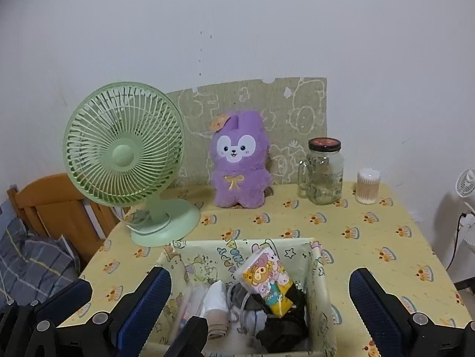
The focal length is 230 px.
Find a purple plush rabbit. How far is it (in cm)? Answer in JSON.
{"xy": [239, 163], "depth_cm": 48.4}
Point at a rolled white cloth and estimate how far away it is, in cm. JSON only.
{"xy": [217, 305], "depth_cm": 25.3}
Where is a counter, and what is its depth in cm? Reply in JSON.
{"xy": [392, 226], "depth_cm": 41.0}
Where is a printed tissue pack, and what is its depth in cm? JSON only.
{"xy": [269, 279], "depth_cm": 23.9}
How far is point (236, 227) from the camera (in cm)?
46.4
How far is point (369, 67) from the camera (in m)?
0.439
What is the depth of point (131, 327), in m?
0.067
